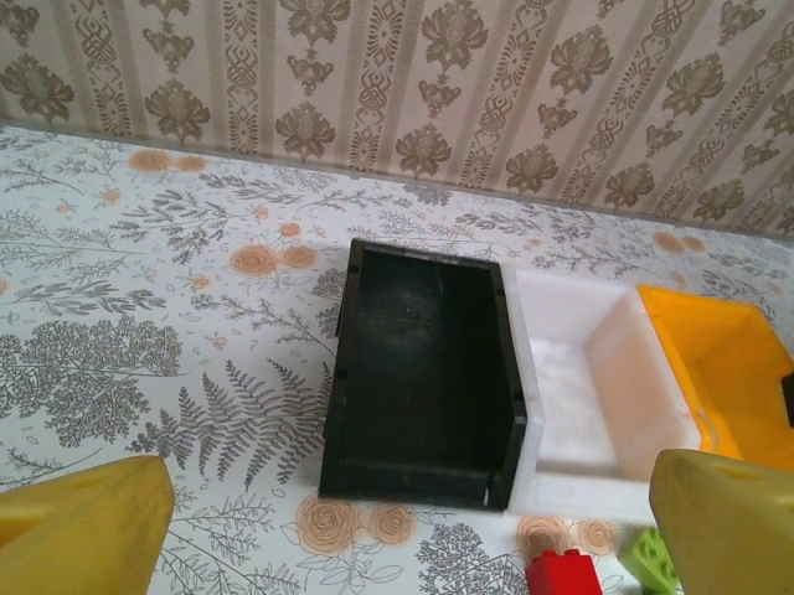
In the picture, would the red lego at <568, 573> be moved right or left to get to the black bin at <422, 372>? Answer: left
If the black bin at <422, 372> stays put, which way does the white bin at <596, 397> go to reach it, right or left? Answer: left
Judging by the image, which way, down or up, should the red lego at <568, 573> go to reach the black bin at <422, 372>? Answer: up
